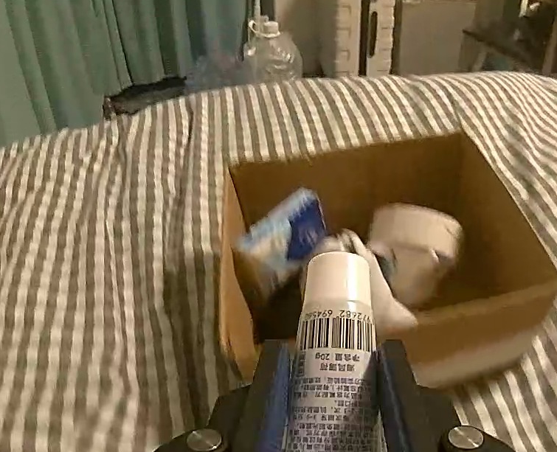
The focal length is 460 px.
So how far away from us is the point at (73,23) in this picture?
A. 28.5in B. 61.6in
B. 61.6in
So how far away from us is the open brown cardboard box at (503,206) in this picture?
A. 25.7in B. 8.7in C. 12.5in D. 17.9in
C. 12.5in
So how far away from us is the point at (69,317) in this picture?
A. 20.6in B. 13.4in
B. 13.4in
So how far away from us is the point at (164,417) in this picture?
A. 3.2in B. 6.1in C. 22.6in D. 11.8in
D. 11.8in
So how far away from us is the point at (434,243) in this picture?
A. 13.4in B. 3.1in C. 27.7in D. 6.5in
A. 13.4in
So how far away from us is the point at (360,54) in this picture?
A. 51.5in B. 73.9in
B. 73.9in
